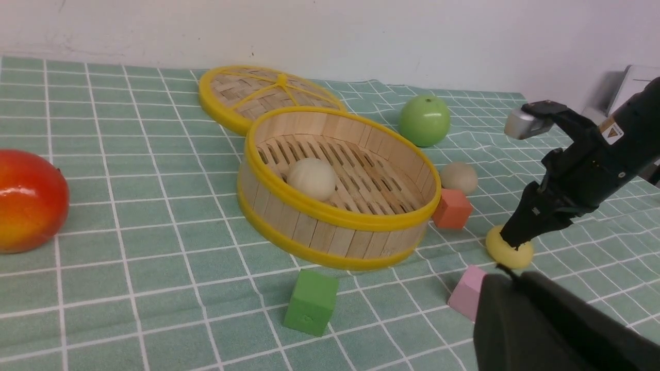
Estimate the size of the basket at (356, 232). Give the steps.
Physical span ≈ 19.4 cm
Edge pixels: (244, 160), (429, 218)
Span in pixels = √((429 - 244)² + (218 - 160)²) = 194 px
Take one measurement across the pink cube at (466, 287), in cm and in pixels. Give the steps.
Physical span ≈ 4.6 cm
Edge pixels: (461, 313), (471, 265)
Span in pixels = √((471 - 461)² + (313 - 265)²) = 49 px
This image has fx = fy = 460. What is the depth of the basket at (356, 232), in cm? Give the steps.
Distance = focal length × physical span / span in pixels = 460 × 19.4 / 194 = 46.0 cm
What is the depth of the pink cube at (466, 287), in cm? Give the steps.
Distance = focal length × physical span / span in pixels = 460 × 4.6 / 49 = 43.2 cm
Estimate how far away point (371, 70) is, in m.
0.890
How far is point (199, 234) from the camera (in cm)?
43.4
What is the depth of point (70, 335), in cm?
32.0
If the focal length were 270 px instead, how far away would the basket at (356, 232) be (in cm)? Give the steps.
Distance = focal length × physical span / span in pixels = 270 × 19.4 / 194 = 27.0 cm
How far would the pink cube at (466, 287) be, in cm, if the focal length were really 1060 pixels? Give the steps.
Distance = focal length × physical span / span in pixels = 1060 × 4.6 / 49 = 99.5 cm
